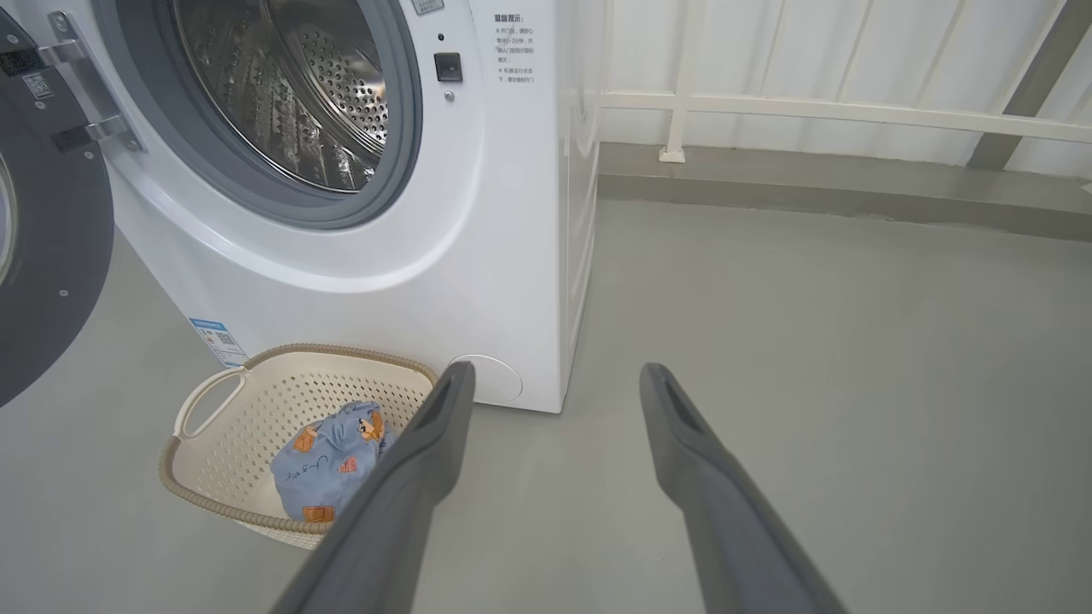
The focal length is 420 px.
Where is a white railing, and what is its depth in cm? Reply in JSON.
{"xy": [680, 101], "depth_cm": 111.4}
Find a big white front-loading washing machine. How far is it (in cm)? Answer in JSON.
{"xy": [346, 143], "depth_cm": 63.0}
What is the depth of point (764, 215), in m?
1.084
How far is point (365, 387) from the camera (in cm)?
60.0
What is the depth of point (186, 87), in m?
0.460
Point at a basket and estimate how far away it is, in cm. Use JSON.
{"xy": [301, 378], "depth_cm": 60.5}
